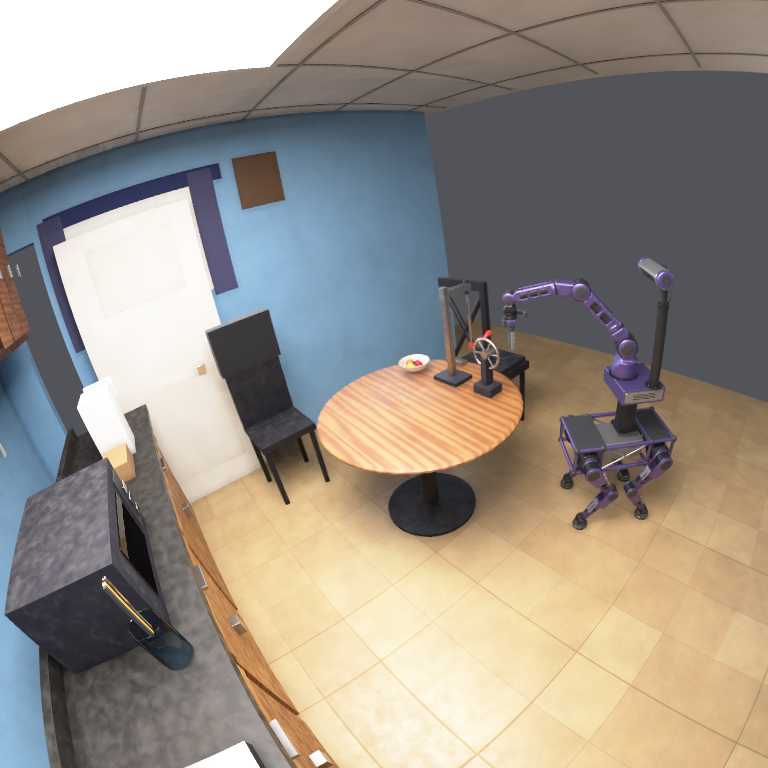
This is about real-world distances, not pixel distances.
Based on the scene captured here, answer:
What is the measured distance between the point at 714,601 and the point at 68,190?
4.407 metres

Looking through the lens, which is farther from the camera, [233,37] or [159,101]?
[159,101]

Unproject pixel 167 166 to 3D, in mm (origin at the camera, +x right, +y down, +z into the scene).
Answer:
(-1470, -1477, 2078)

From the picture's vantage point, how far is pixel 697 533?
1.632 m

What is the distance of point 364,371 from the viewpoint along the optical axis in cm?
359.0

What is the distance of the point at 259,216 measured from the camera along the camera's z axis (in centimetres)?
260.0

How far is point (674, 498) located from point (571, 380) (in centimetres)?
168.4

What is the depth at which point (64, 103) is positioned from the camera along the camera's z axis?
0.915 metres

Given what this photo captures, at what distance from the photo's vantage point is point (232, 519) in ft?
8.255

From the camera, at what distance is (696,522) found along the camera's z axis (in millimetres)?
1698

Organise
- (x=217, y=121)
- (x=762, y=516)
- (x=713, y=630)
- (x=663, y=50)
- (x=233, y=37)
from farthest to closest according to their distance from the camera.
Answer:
(x=217, y=121)
(x=762, y=516)
(x=663, y=50)
(x=713, y=630)
(x=233, y=37)

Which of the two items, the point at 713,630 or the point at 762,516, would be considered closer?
the point at 713,630

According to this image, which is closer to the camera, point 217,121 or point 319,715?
point 319,715

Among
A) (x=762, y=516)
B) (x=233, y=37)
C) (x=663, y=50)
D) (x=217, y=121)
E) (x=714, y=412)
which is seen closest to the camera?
(x=233, y=37)

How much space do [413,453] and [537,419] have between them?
1.717 meters

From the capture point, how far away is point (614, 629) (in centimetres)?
135.0

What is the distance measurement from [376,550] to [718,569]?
1.991 m

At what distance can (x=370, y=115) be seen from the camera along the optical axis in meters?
2.840

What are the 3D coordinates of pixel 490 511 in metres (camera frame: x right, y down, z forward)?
(0.651, 0.779, 2.238)

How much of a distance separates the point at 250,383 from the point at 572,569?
7.491ft

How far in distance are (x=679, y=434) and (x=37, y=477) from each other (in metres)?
4.667

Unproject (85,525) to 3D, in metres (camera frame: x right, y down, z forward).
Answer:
(-0.819, 0.388, 0.801)

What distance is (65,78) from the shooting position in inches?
29.52
